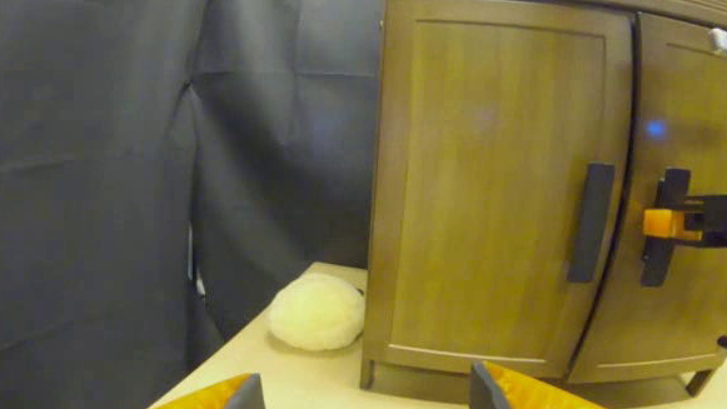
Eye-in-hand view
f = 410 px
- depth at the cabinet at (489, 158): 447 mm
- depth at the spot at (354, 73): 973 mm
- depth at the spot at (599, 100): 392 mm
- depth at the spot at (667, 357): 414 mm
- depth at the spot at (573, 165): 419 mm
